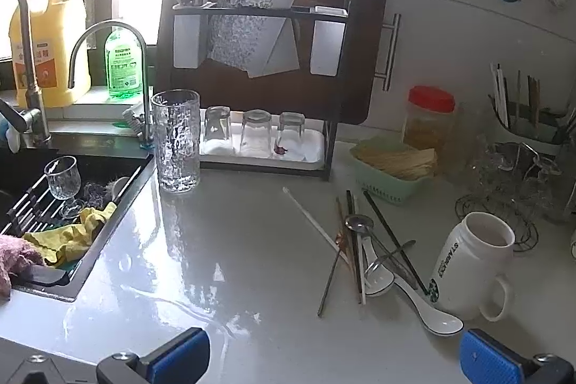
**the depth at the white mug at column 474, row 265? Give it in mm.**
I'd estimate 446 mm.

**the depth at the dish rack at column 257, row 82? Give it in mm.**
I'd estimate 635 mm.

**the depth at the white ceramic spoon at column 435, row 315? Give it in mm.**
I'd estimate 487 mm.

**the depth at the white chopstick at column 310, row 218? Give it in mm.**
I'd estimate 615 mm.

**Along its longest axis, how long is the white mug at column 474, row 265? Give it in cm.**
My estimate is 13.9 cm.

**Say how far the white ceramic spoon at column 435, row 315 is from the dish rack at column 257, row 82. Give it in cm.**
Just about 46.9 cm.

